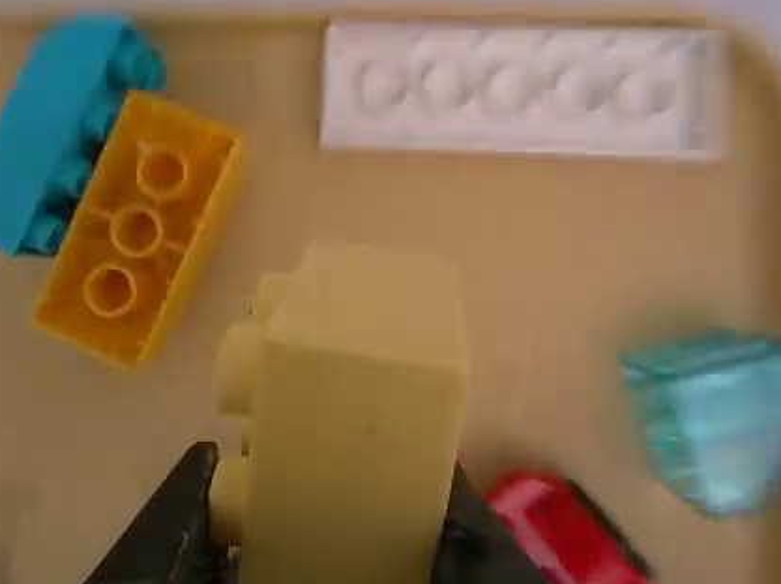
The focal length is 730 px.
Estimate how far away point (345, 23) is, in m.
0.189
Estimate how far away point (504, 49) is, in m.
0.179
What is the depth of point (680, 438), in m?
0.158
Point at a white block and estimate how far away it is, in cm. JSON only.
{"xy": [519, 92], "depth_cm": 17.7}
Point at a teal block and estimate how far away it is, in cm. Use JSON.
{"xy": [723, 422], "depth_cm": 15.4}
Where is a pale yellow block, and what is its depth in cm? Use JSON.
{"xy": [353, 481], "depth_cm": 7.4}
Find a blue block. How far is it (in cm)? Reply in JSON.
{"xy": [38, 146], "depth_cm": 17.2}
